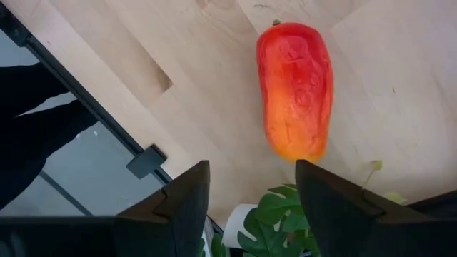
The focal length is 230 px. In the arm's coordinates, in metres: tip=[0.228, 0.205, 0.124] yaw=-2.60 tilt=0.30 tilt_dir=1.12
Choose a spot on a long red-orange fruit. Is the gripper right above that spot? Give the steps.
Long red-orange fruit: pixel (295, 90)
Spot straight below the gripper: (268, 108)
Error right in the image: about 0.018 m
Error up in the image: about 0.015 m
Image right, in the arm's axes = (cos(yaw), sin(yaw)) = (cos(-2.60), sin(-2.60)) = (-0.857, -0.516)
Image up, in the arm's axes = (-sin(yaw), cos(yaw)) = (0.516, -0.857)
Move = error right * image right + error up * image up = 0.018 * (-0.857, -0.516) + 0.015 * (0.516, -0.857) = (-0.008, -0.022) m
New position = tip + move = (0.228, 0.205) + (-0.008, -0.022) = (0.220, 0.183) m
Length of the move = sqrt((-0.008)^2 + (-0.022)^2) = 0.023 m
Lined up (within 0.02 m)? 0.023 >= 0.02, so no
